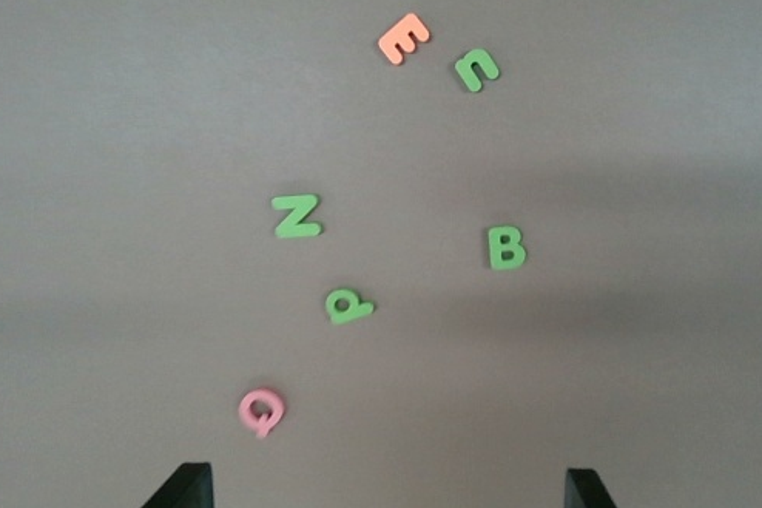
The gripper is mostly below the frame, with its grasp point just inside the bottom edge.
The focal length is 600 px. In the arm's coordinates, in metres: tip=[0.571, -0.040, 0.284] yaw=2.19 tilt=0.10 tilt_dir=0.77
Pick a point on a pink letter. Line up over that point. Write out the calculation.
Pink letter: pixel (411, 28)
Where the gripper would land: (407, 282)
Gap right in the image ≈ 0.007 m
Gap up in the image ≈ 0.177 m
Image right, in the arm's axes = (cos(yaw), sin(yaw)) = (cos(2.19), sin(2.19)) = (-0.580, 0.814)
Image up, in the arm's axes = (-sin(yaw), cos(yaw)) = (-0.814, -0.580)
Move = gap right × image right + gap up × image up = 0.007 × (-0.580, 0.814) + 0.177 × (-0.814, -0.580) = (-0.148, -0.097) m
Goal = tip + move = (0.571, -0.040) + (-0.148, -0.097) = (0.423, -0.137) m
Distance to move = √((-0.148)² + (-0.097)²) = 0.177 m
Already lined up (within 0.02 m)? 0.177 ≥ 0.02, so no
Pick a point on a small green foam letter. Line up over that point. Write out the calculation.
Small green foam letter: pixel (506, 252)
Where the gripper would land: (407, 282)
Gap right in the image ≈ 0.073 m
Gap up in the image ≈ 0.022 m
Image right, in the arm's axes = (cos(yaw), sin(yaw)) = (cos(2.19), sin(2.19)) = (-0.580, 0.814)
Image up, in the arm's axes = (-sin(yaw), cos(yaw)) = (-0.814, -0.580)
Move = gap right × image right + gap up × image up = 0.073 × (-0.580, 0.814) + 0.022 × (-0.814, -0.580) = (-0.060, 0.047) m
Goal = tip + move = (0.571, -0.040) + (-0.060, 0.047) = (0.511, 0.007) m
Distance to move = √((-0.060)² + 0.047²) = 0.076 m
Already lined up (within 0.02 m)? 0.076 ≥ 0.02, so no
